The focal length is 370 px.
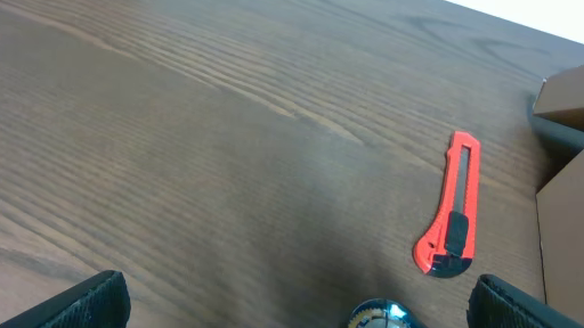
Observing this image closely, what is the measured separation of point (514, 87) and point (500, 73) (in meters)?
0.03

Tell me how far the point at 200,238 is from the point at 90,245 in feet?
0.23

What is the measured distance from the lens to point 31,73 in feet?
1.20

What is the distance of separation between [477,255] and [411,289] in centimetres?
6.6

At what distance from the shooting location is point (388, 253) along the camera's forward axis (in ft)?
0.89

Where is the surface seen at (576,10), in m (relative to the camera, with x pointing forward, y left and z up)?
(0.487, -0.383, 0.207)

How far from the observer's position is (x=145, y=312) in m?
0.22

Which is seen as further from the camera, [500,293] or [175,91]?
[175,91]

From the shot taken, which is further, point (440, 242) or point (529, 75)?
point (529, 75)

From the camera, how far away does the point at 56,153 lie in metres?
0.30

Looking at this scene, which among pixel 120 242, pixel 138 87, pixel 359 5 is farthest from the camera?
pixel 359 5

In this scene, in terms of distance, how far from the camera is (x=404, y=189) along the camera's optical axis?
318 millimetres

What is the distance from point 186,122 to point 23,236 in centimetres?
15.4

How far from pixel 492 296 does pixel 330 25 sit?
17.10 inches

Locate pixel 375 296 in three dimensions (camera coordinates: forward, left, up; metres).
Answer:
(0.246, -0.056, -0.088)

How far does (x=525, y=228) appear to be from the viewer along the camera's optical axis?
301mm

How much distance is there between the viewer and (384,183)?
0.32 meters

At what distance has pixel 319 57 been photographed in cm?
44.2

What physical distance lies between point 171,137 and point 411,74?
28.9cm

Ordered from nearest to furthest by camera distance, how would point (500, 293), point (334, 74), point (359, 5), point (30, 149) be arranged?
point (500, 293) → point (30, 149) → point (334, 74) → point (359, 5)

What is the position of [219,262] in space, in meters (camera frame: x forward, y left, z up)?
(0.250, 0.049, -0.066)

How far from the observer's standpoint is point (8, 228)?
0.815ft

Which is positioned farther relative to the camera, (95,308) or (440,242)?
(440,242)
